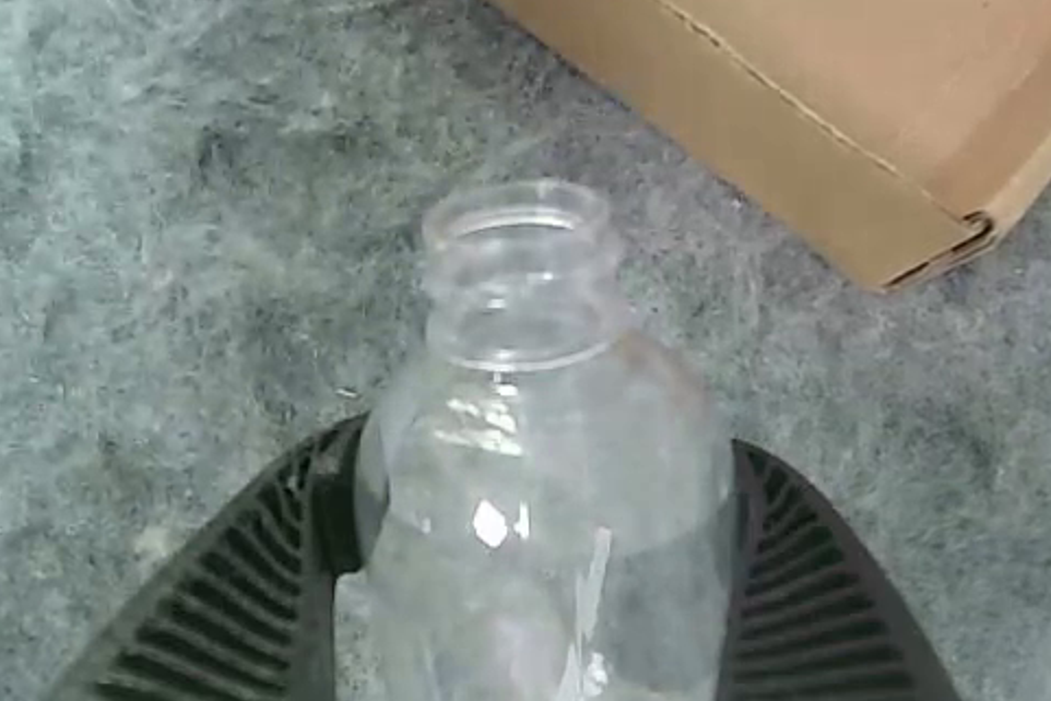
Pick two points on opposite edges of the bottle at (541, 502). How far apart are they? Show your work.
Physical size ≈ 4.5 cm
Edges: (357, 502), (730, 502)
Apparent size = 730 - 357 = 373 px
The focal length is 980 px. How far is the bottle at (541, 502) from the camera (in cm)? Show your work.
Depth = focal length × physical size / apparent size = 980 × 4.5 / 373 = 11.8 cm
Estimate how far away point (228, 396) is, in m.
0.205
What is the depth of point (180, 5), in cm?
21.8
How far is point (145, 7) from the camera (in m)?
0.218
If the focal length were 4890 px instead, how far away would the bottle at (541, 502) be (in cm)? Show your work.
Depth = focal length × physical size / apparent size = 4890 × 4.5 / 373 = 59.0 cm
